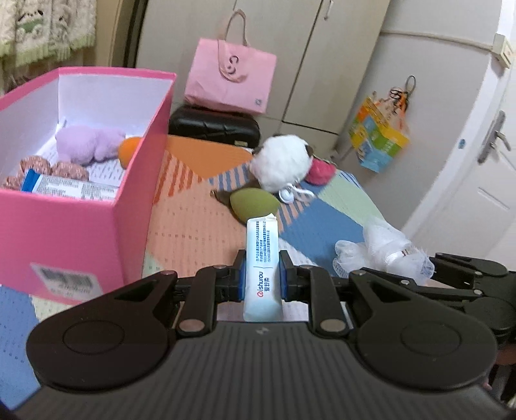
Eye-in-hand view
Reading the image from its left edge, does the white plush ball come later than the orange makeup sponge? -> yes
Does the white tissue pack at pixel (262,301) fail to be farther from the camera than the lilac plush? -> yes
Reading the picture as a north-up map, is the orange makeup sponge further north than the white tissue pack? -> yes
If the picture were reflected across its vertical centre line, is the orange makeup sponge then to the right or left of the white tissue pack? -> right
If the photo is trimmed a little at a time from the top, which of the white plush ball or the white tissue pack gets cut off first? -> the white plush ball
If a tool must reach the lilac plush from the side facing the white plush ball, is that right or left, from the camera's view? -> right
